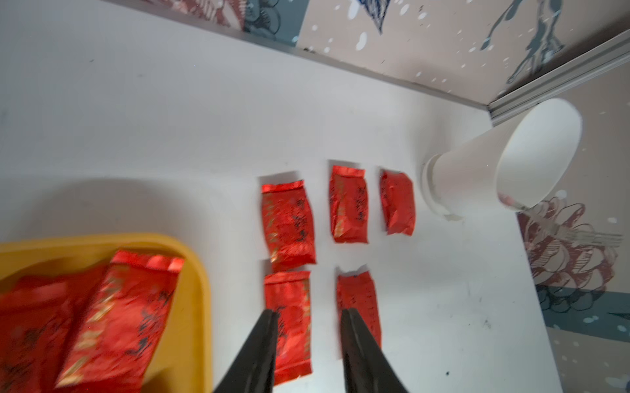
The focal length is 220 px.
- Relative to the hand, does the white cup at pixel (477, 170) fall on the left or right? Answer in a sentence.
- For alignment with the white cup at pixel (477, 170), the direction of travel is right.
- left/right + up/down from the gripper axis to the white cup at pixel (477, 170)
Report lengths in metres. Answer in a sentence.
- Aligning the claw with the white cup at pixel (477, 170) in the tool frame takes 0.233m right and 0.026m down.
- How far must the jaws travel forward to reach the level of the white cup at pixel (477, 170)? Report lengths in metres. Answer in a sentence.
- Along where the gripper points, the separation between its tips and the white cup at pixel (477, 170) is 0.227m.
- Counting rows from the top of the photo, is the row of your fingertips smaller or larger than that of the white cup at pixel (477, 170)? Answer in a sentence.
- The row number is larger for the fingertips.
